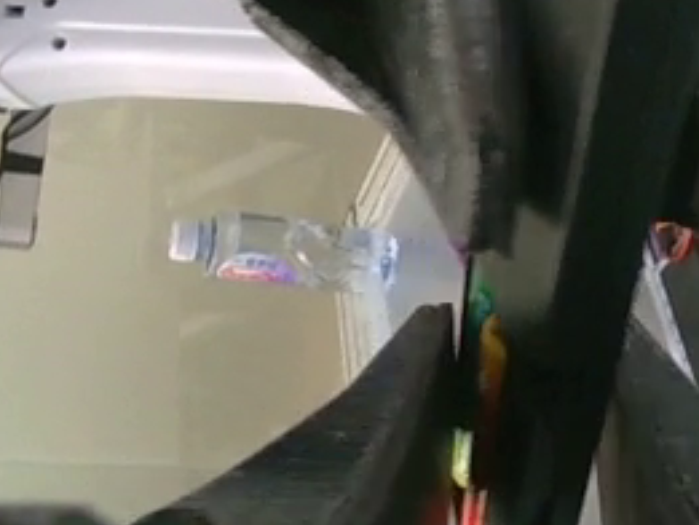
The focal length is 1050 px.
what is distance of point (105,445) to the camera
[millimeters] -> 1254 millimeters.
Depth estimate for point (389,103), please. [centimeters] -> 11.9 centimeters.
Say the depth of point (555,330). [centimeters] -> 10.4 centimeters.
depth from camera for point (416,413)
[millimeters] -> 104 millimeters.
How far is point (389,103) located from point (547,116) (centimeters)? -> 2.9 centimeters.
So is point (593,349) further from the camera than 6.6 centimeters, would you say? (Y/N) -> Y.
